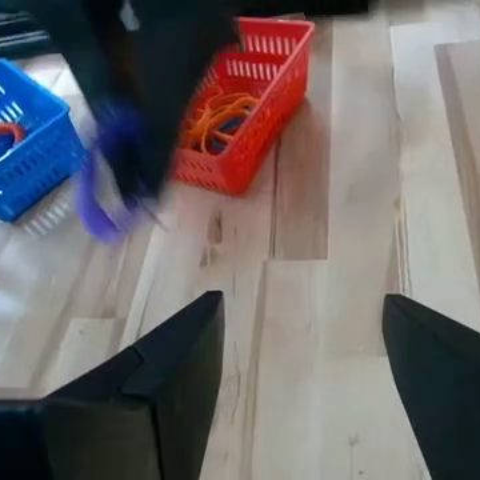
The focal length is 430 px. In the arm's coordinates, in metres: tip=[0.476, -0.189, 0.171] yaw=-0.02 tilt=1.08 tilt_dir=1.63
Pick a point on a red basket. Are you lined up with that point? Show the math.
Red basket: at (259, 68)
Where the gripper would land, going straight down: (326, 468)
Gap right in the picture ~ -0.028 m
Gap up in the picture ~ 0.319 m
Picture right, in the arm's axes = (cos(yaw), sin(yaw)) = (cos(-0.02), sin(-0.02)) = (1.000, -0.020)
Picture up, in the arm's axes = (-sin(yaw), cos(yaw)) = (0.020, 1.000)
Move = gap right * picture right + gap up * picture up = -0.028 * (1.000, -0.020) + 0.319 * (0.020, 1.000) = (-0.022, 0.320) m
Goal = tip + move = (0.476, -0.189) + (-0.022, 0.320) = (0.454, 0.131) m
Length of the move = sqrt((-0.022)**2 + 0.320**2) = 0.321 m
Lined up (within 0.02 m)? 0.321 >= 0.02, so no
